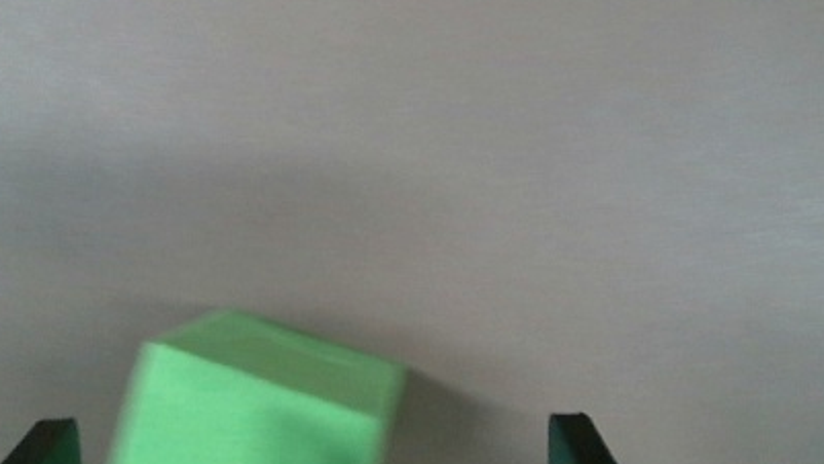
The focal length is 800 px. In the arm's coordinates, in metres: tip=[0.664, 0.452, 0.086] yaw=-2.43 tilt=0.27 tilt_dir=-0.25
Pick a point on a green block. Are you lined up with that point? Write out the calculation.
Green block: at (251, 430)
Where the gripper would land: (349, 386)
Gap right in the image ≈ -0.022 m
Gap up in the image ≈ -0.009 m
Image right, in the arm's axes = (cos(yaw), sin(yaw)) = (cos(-2.43), sin(-2.43)) = (-0.757, -0.653)
Image up, in the arm's axes = (-sin(yaw), cos(yaw)) = (0.653, -0.757)
Move = gap right · image right + gap up · image up = -0.022 · (-0.757, -0.653) + (-0.009) · (0.653, -0.757) = (0.011, 0.021) m
New position = tip + move = (0.664, 0.452) + (0.011, 0.021) = (0.675, 0.473) m
Length of the move = √(0.011² + 0.021²) = 0.024 m
Lined up (within 0.02 m)? 0.024 ≥ 0.02, so no
